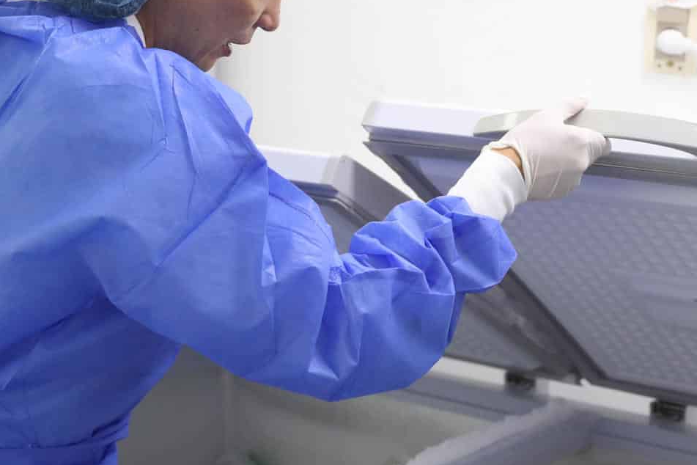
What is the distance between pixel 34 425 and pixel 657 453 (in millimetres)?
893

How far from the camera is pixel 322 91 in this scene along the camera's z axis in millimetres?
2584

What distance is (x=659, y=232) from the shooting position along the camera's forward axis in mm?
1387

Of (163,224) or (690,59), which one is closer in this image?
(163,224)

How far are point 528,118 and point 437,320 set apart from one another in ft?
0.79

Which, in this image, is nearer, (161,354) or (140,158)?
(140,158)

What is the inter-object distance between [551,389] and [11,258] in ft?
4.02

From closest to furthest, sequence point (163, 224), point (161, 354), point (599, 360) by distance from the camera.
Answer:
point (163, 224), point (161, 354), point (599, 360)

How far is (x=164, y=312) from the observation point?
1.04m

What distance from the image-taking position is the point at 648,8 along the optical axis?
6.93ft

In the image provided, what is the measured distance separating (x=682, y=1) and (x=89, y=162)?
1281 mm

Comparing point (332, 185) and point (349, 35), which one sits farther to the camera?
point (349, 35)

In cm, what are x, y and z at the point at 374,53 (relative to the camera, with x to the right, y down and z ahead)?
(5, -33, 249)

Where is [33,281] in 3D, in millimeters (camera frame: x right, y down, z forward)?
(-250, 39, 1075)

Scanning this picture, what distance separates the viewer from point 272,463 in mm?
2041

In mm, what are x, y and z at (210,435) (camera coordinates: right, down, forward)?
(-205, 301, 2021)

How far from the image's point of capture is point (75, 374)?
117 centimetres

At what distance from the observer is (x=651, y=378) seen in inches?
67.1

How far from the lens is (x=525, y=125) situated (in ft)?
4.09

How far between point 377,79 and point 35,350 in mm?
1449

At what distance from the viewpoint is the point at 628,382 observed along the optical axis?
173cm

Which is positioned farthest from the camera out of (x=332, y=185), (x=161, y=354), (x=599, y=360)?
(x=599, y=360)

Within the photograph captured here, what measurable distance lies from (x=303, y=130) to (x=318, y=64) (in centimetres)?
13
